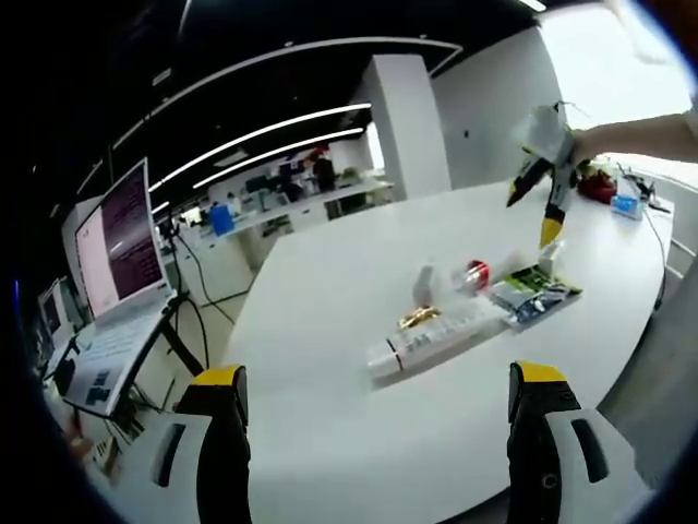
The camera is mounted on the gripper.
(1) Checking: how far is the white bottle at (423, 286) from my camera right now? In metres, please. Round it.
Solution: 0.35 m.
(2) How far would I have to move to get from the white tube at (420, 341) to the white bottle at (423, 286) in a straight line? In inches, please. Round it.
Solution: I'd say 5 in.
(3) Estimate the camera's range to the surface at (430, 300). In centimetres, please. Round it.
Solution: Looks like 34 cm.
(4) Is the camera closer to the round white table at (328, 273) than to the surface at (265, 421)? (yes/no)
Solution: No.
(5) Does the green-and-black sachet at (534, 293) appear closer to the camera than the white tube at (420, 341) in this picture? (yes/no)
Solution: No.
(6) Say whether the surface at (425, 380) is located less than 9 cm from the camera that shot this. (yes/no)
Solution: No.
